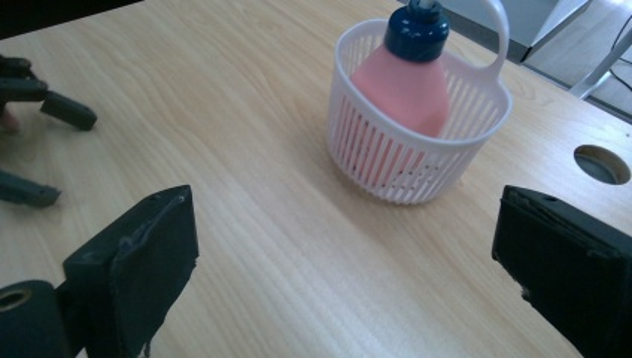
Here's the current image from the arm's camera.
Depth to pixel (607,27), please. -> 1665mm
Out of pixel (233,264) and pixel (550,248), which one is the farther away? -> Pixel (233,264)
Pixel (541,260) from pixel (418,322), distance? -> 168mm
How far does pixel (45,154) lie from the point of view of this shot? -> 291mm
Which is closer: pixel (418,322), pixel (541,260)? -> Pixel (541,260)
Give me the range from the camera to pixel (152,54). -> 384mm
